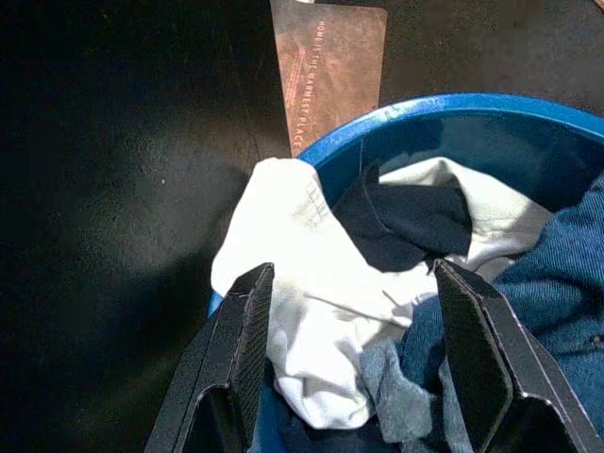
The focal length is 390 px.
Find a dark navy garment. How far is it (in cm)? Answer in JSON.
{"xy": [399, 226], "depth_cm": 26.4}
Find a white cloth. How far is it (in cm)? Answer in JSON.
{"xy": [334, 304], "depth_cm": 22.9}
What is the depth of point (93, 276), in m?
0.133
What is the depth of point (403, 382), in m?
0.177
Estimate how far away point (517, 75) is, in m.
0.831
